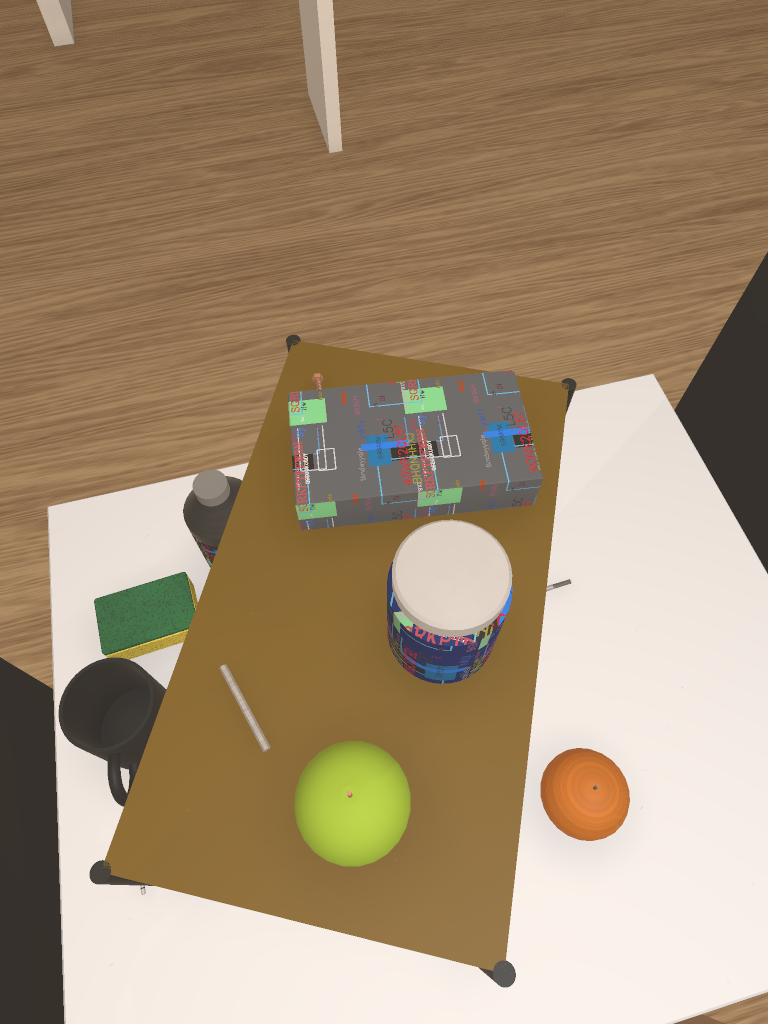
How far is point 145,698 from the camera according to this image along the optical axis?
0.648 m

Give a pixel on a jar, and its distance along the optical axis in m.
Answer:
(447, 600), 0.370 m

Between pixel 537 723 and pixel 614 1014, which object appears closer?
pixel 614 1014

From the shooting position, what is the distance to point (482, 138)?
2.309 m

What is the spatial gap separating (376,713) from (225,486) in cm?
25.6

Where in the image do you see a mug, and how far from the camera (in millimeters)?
[112,715], 641 millimeters

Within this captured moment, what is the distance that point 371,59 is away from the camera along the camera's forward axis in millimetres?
2536

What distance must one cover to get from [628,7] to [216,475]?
303.6cm

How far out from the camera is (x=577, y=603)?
2.276 ft

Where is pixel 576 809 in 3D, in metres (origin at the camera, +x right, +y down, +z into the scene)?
(0.151, 0.234, 0.547)

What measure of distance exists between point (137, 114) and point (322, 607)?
2516 millimetres

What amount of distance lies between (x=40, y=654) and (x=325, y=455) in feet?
4.099

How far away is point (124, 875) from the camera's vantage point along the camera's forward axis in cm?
40.2

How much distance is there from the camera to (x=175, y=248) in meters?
2.069

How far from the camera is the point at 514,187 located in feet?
7.182

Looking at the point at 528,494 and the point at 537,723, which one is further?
the point at 537,723

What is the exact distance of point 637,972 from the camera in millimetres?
546

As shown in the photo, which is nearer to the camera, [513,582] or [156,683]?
[513,582]

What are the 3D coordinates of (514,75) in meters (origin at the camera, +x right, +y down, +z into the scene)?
(0.465, -1.555, 2.481)
